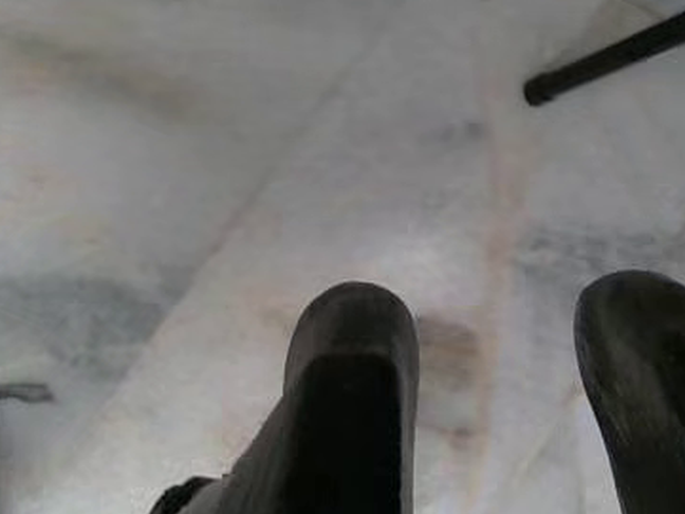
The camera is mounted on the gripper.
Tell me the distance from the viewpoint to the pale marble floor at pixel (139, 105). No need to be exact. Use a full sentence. The pale marble floor at pixel (139, 105) is at a depth of 26 inches.
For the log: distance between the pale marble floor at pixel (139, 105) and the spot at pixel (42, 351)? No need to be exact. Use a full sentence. The 3D distance between the pale marble floor at pixel (139, 105) and the spot at pixel (42, 351) comes to 9 inches.
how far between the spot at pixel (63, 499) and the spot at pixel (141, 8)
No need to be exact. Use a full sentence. The vector from the spot at pixel (63, 499) to the spot at pixel (141, 8) has a length of 16 inches.
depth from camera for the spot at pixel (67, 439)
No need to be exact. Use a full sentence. The picture puts the spot at pixel (67, 439) at a depth of 25 inches.
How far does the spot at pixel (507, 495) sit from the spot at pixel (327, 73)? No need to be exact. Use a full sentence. A string stretched from the spot at pixel (327, 73) to the spot at pixel (507, 495) would measure 15 inches.
